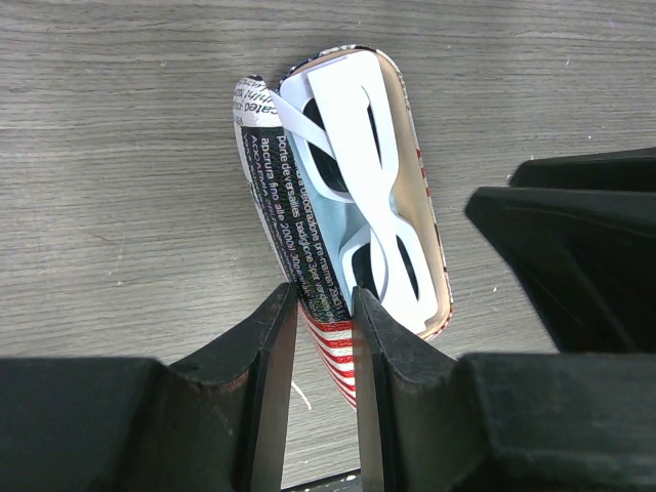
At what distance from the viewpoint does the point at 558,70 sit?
0.228 m

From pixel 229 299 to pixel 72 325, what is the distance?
0.242ft

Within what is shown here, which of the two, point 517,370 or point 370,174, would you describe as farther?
point 370,174

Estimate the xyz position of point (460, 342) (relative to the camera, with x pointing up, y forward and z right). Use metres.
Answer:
(-0.065, 0.274, 0.091)

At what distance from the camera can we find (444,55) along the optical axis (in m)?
0.204

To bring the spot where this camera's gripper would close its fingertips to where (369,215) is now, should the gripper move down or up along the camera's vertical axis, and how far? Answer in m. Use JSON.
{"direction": "up", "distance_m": 0.031}

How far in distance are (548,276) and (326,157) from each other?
0.094 m

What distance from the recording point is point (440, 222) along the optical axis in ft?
0.777

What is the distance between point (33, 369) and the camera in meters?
0.033

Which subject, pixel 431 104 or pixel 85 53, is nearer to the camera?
pixel 85 53

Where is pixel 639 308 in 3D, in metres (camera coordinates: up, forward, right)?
(-0.017, 0.109, 0.086)

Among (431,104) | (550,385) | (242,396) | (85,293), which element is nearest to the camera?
(550,385)

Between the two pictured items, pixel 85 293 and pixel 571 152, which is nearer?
pixel 85 293

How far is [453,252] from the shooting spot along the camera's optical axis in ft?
0.809

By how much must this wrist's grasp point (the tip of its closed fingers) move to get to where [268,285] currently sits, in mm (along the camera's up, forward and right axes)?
(-3, 65, -30)

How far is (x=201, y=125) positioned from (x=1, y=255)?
0.336 feet

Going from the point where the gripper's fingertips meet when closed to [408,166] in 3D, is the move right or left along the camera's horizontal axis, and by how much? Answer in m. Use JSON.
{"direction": "right", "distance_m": 0.039}

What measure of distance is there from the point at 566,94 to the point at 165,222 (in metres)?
0.236

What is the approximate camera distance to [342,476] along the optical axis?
0.918 ft

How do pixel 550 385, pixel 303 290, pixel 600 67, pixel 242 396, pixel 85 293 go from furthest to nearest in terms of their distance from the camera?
pixel 600 67
pixel 85 293
pixel 303 290
pixel 242 396
pixel 550 385

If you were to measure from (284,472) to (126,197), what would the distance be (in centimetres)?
19.8

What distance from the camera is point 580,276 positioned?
0.120m

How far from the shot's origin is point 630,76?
0.246 metres

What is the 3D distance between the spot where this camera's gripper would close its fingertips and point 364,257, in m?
0.038

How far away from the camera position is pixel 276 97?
6.20 inches

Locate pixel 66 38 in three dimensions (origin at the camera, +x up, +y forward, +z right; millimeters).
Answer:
(81, 154, -102)

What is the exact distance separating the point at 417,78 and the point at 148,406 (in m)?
0.206
